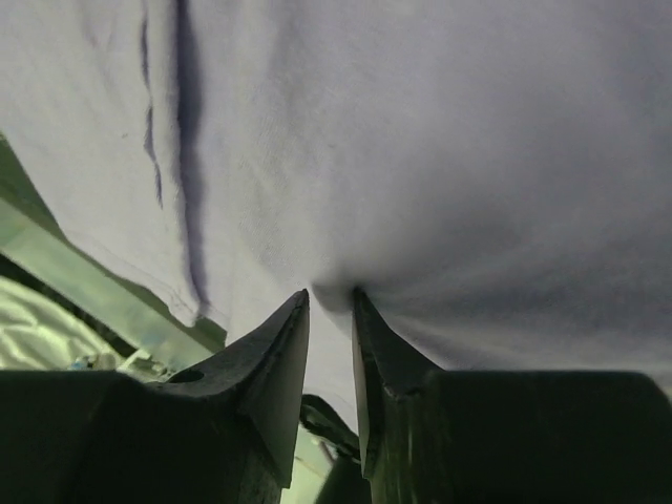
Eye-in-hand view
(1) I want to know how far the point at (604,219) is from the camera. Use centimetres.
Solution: 7.8 centimetres
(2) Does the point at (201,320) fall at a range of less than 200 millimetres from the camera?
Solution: no
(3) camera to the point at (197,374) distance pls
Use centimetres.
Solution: 7.7 centimetres
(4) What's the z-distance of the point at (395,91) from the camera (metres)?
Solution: 0.079 metres
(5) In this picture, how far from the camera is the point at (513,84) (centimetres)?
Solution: 6.7 centimetres
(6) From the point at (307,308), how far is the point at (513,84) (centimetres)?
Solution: 10.5 centimetres
